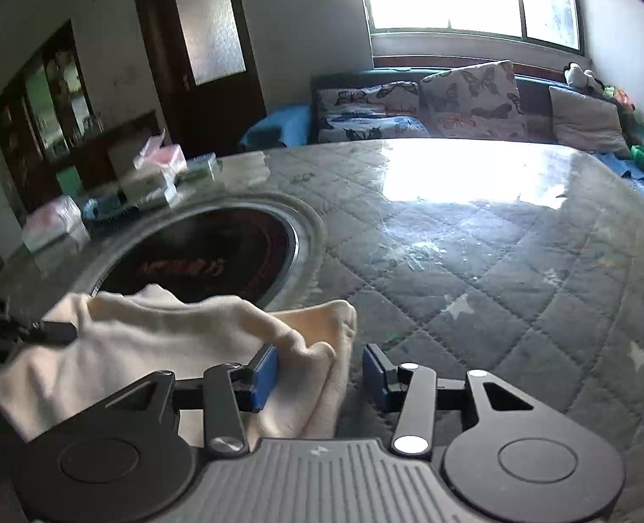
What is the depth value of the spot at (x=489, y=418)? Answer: About 5.9cm from the camera.
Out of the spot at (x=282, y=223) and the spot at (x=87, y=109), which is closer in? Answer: Should be the spot at (x=282, y=223).
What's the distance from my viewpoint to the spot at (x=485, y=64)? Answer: The spot at (x=485, y=64) sits about 142.9cm away.
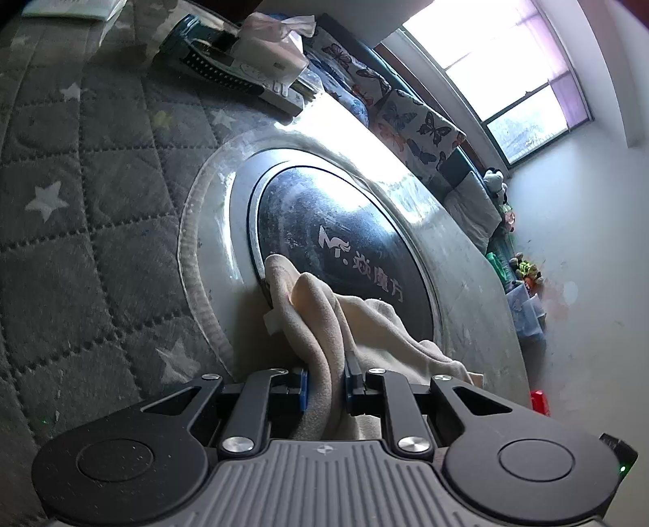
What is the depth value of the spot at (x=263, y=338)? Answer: About 16.5cm from the camera.
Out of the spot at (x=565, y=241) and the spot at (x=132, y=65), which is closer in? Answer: Should be the spot at (x=132, y=65).
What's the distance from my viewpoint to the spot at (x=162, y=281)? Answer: The spot at (x=162, y=281) sits about 13.5cm away.
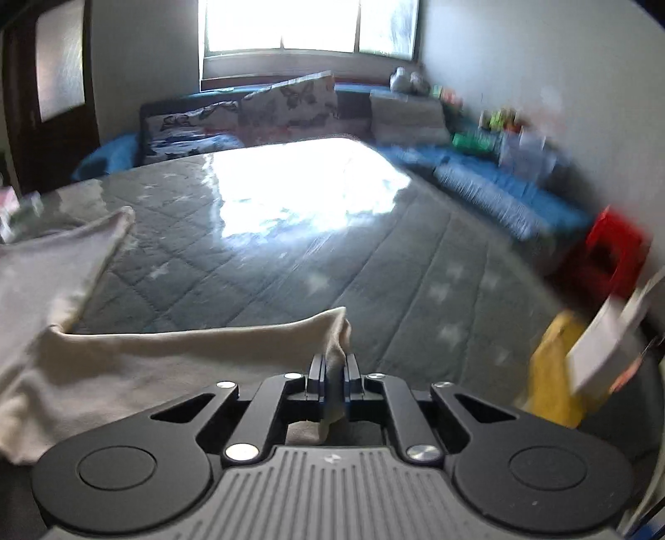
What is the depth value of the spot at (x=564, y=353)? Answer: About 15.6cm from the camera.
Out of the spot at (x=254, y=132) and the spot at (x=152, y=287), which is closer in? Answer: Should be the spot at (x=152, y=287).
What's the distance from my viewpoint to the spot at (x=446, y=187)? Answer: The spot at (x=446, y=187) sits about 155.8cm away.
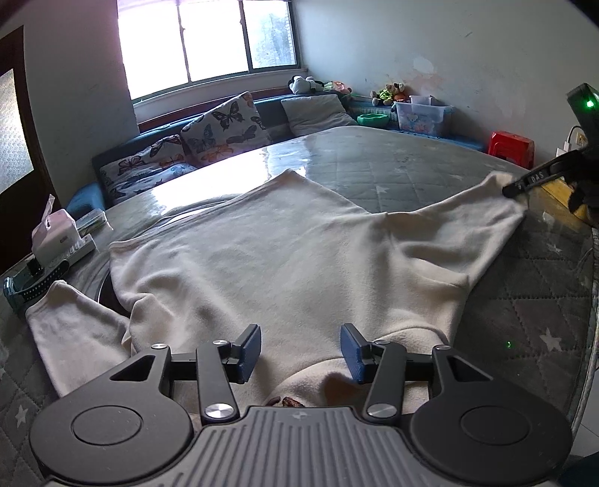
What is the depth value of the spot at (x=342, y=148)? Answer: About 55.7cm from the camera.
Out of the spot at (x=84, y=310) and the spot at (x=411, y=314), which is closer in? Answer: Should be the spot at (x=411, y=314).
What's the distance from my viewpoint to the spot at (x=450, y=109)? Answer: The spot at (x=450, y=109) sits about 168.1cm away.
